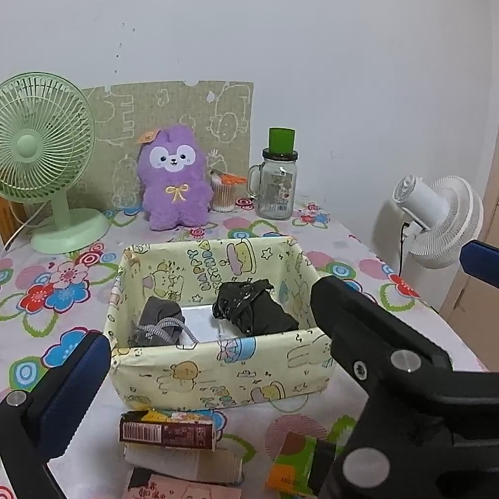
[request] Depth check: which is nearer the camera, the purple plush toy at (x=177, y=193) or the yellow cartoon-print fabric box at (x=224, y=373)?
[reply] yellow cartoon-print fabric box
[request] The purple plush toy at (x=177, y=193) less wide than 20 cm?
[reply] Yes.
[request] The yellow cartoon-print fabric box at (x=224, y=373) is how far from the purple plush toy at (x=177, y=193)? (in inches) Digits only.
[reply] 15.7
